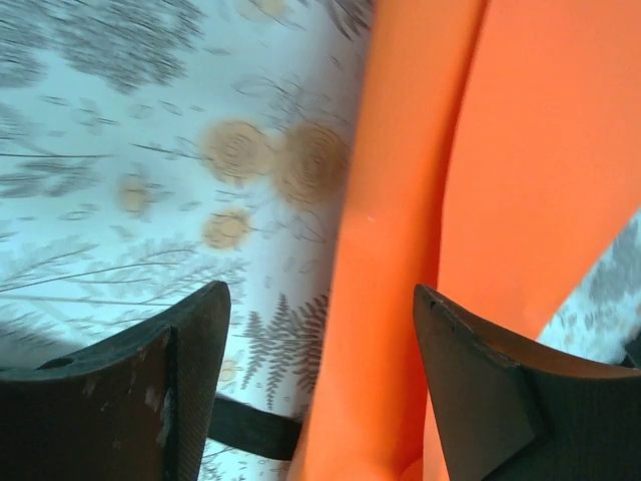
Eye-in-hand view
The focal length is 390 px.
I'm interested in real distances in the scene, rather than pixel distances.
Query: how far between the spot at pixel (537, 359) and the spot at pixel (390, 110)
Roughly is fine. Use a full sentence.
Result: Going straight from the spot at pixel (537, 359) to the spot at pixel (390, 110) covers 127 mm.
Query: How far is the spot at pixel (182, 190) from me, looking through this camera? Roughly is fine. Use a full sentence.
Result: The spot at pixel (182, 190) appears at a camera distance of 179 mm.
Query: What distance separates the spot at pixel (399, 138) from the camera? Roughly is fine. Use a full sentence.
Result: Measured from the camera, the spot at pixel (399, 138) is 178 mm away.
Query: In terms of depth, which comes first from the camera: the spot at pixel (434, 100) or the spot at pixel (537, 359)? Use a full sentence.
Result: Weighing the spot at pixel (434, 100) against the spot at pixel (537, 359) for camera distance, the nearer is the spot at pixel (537, 359).
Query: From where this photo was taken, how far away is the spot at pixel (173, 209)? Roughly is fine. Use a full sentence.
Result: From the viewpoint of this photo, the spot at pixel (173, 209) is 180 mm away.
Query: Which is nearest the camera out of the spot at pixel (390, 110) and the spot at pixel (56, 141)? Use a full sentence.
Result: From the camera's viewpoint, the closer of the spot at pixel (390, 110) and the spot at pixel (56, 141) is the spot at pixel (56, 141).
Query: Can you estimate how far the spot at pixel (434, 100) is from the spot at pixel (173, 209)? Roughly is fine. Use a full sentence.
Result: The actual distance between the spot at pixel (173, 209) and the spot at pixel (434, 100) is close to 130 mm.
